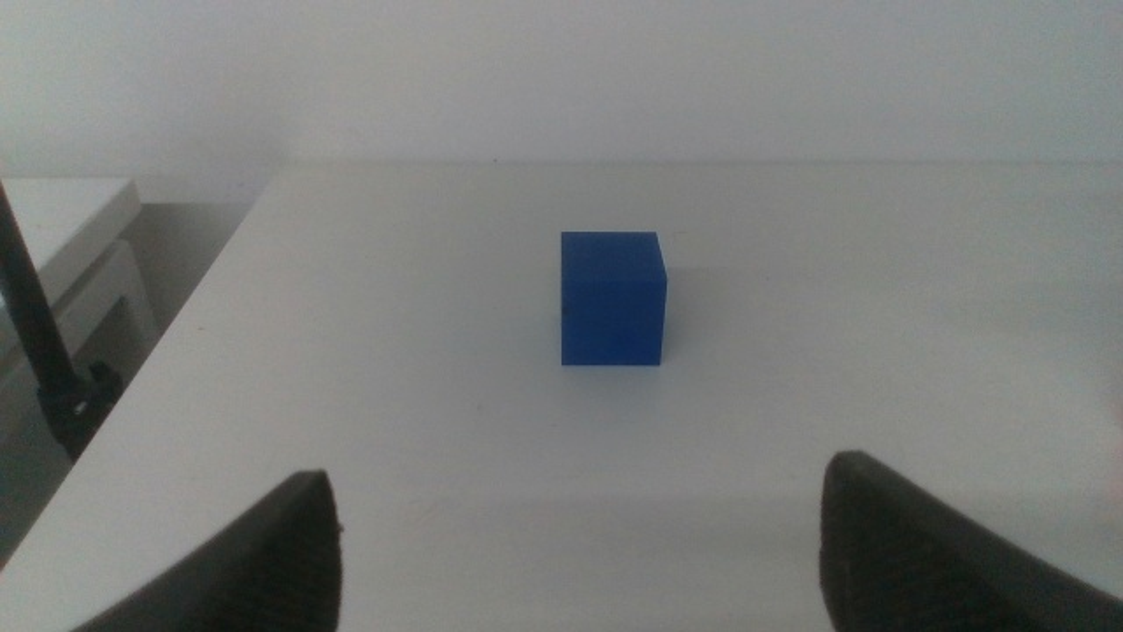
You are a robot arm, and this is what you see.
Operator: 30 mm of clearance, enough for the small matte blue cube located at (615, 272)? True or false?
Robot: False.
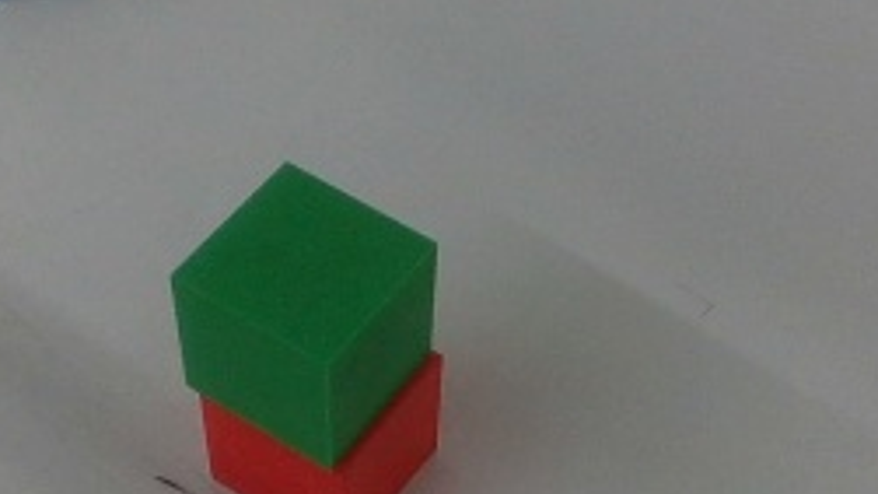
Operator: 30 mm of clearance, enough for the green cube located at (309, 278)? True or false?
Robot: False.
